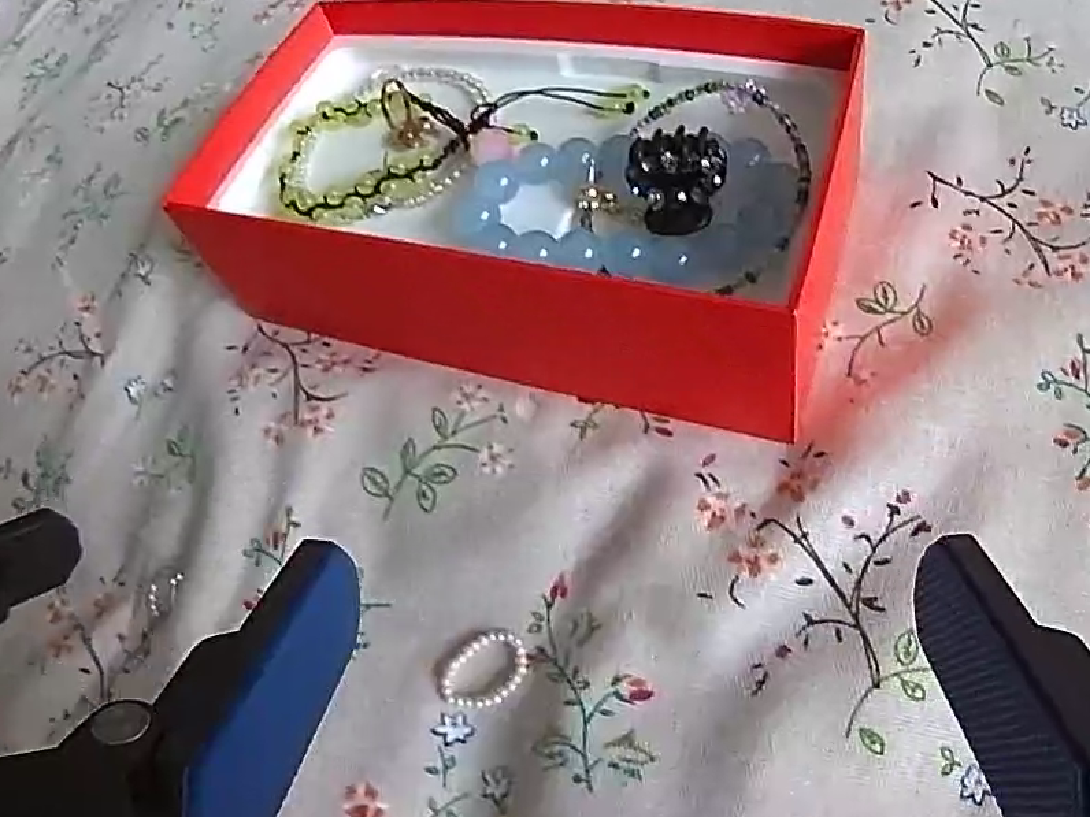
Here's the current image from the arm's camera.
What width must the gripper clear to close on the black hair clip? -> 0.023m
What's the depth of the black hair clip in this frame? -> 0.193m
